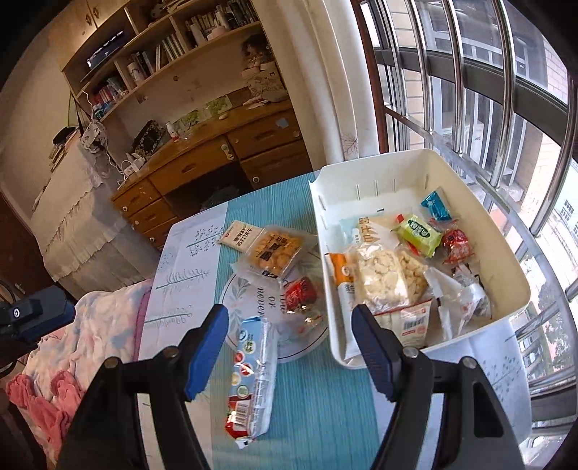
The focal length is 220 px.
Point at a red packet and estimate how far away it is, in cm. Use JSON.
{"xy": [301, 293], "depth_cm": 29.6}
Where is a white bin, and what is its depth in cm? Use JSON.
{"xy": [469, 202], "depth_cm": 24.1}
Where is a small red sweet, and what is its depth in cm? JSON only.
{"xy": [456, 246], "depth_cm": 24.0}
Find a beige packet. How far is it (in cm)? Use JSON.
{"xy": [240, 233], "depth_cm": 44.3}
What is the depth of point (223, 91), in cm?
110.8
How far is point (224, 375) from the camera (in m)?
0.284
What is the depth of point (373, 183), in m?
0.386
